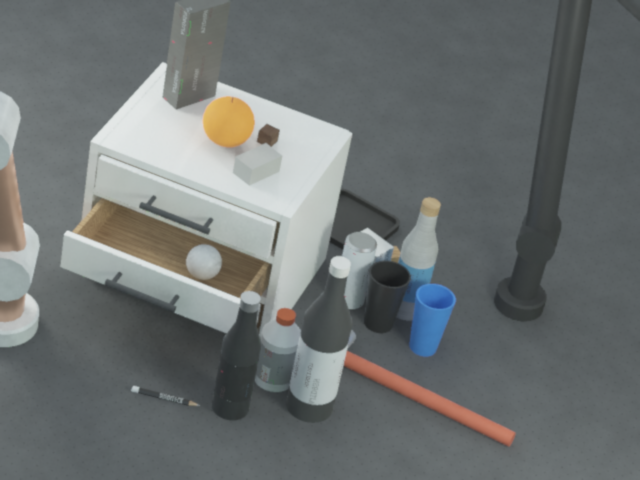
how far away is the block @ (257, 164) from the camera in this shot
approx. 326 centimeters

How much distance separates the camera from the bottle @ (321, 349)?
approx. 317 centimeters

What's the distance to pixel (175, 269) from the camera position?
approx. 335 centimeters

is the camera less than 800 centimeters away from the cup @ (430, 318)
yes

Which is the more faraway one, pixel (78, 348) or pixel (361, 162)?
pixel (361, 162)

